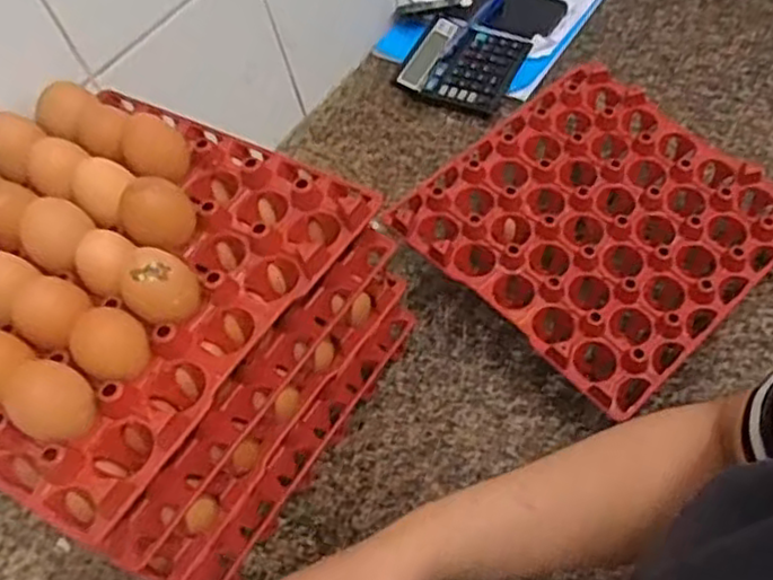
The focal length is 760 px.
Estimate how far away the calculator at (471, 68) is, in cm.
89.3
